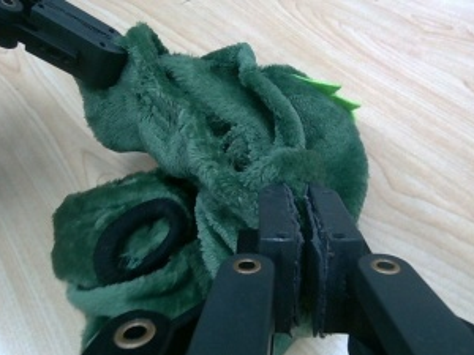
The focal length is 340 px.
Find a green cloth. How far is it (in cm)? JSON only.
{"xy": [244, 128], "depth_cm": 13.1}
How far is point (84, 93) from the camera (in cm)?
17.7
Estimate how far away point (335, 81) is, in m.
0.259
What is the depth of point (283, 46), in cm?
29.0
